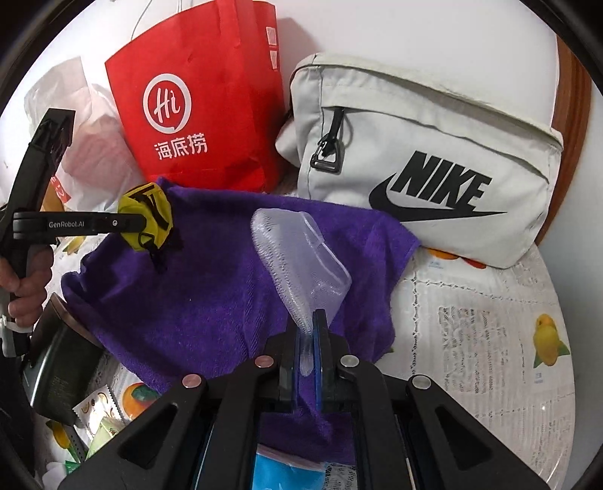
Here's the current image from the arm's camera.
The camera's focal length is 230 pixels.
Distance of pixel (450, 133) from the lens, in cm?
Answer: 15.6
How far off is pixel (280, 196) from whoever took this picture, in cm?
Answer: 24.2
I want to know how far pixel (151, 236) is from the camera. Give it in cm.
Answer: 20.9
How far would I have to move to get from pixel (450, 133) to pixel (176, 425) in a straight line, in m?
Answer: 0.250
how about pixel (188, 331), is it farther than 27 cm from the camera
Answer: no
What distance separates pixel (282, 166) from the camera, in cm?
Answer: 30.9
